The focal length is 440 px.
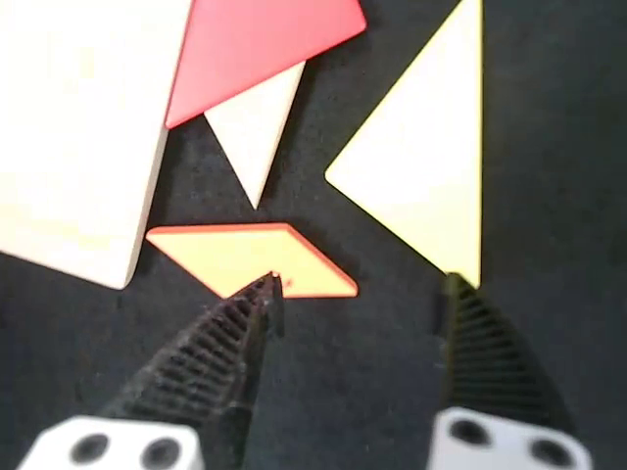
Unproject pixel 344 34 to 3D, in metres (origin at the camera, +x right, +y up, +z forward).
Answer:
(0.010, 0.056, 0.128)

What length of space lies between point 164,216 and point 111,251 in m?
0.02

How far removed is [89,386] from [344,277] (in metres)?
0.11

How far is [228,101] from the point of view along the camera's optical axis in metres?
0.14

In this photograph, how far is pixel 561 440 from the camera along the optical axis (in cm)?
7.5

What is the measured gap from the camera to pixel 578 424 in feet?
0.59

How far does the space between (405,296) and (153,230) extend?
9.2 centimetres

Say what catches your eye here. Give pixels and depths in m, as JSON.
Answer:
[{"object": "small wood-coloured triangle", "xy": [253, 127], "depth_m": 0.139}, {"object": "red triangle", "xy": [260, 44], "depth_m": 0.131}, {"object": "orange parallelogram", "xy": [250, 259], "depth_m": 0.155}, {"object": "yellow triangle", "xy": [426, 181], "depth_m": 0.146}]

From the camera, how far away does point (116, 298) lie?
0.17m

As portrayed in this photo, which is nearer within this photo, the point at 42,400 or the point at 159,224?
the point at 159,224

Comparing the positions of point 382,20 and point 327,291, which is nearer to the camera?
point 382,20

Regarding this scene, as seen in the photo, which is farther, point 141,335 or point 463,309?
point 141,335

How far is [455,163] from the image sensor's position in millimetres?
144

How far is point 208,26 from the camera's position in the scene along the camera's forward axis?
5.12 inches

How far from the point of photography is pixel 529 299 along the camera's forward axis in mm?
161

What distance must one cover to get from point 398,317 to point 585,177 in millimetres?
78

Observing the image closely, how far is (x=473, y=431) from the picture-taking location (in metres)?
0.08

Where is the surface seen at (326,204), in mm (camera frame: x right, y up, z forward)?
(6, 8, 150)
